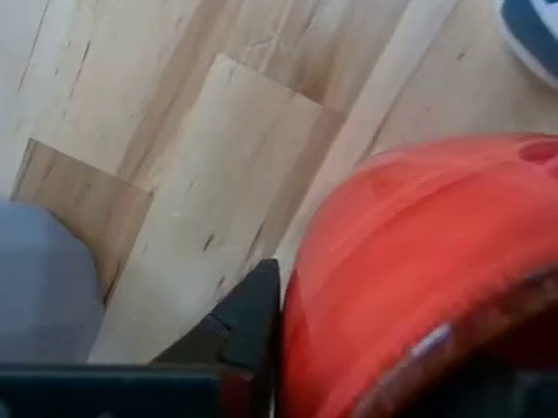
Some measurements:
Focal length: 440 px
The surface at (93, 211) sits 5.7 in from the camera.
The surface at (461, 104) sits 5.3 in from the camera.
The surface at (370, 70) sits 5.2 in from the camera.
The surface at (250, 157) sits 5.5 in from the camera.
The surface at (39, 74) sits 5.1 in from the camera.
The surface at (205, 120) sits 5.3 in from the camera.
